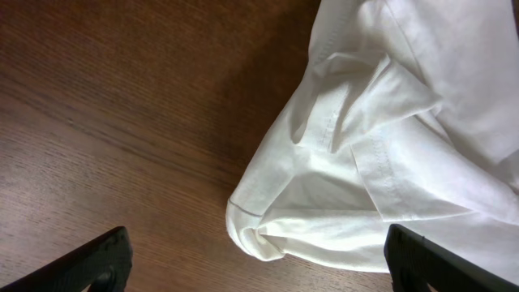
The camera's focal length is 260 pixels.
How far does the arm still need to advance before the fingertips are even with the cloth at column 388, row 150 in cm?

7.9 centimeters

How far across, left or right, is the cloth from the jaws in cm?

right: 8.2 centimeters

